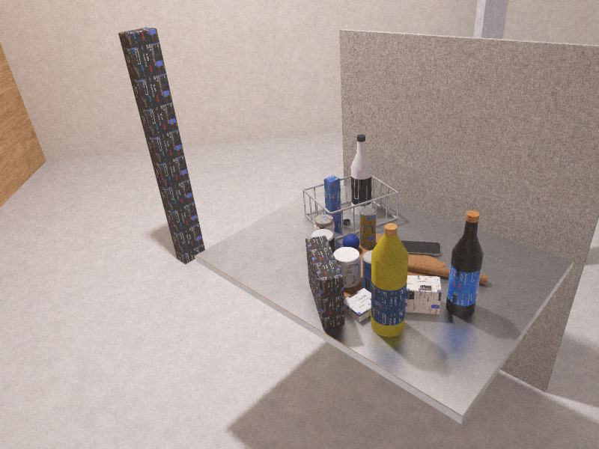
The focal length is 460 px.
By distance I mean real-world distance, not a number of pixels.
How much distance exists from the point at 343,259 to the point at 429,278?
24.6cm

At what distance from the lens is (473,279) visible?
1179 mm

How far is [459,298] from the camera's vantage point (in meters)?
1.217

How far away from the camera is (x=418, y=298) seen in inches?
48.85

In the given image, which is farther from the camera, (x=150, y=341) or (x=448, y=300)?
(x=150, y=341)

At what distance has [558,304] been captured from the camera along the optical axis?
163.6cm

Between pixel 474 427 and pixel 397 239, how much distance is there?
106.5cm

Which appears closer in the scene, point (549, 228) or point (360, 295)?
point (360, 295)

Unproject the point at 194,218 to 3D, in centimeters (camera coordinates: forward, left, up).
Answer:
(272.6, 62.1, 3.8)

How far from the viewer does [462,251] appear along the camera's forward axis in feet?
3.785

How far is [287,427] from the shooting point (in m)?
1.793

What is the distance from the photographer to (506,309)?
125.7 centimetres

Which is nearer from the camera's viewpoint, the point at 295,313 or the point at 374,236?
the point at 295,313

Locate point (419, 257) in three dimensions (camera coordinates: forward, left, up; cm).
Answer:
(148.7, -38.7, -10.5)

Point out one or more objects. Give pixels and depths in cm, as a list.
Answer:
- ball (351,241): 150.9 cm
- phone (422,248): 151.4 cm
- box (333,198): 160.1 cm
- bottle (361,176): 166.1 cm

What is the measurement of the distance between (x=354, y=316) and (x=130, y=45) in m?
1.677

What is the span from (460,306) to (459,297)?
0.030 m

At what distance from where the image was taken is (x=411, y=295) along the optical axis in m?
1.240
